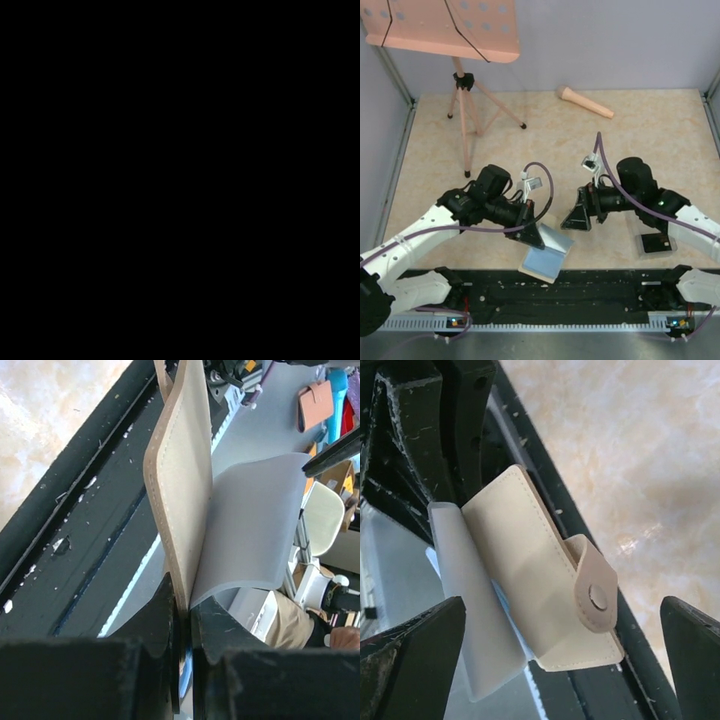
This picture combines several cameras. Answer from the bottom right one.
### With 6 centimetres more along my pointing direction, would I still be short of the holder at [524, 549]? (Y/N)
N

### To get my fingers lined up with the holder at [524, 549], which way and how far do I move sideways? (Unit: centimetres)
Left by 1.9 centimetres

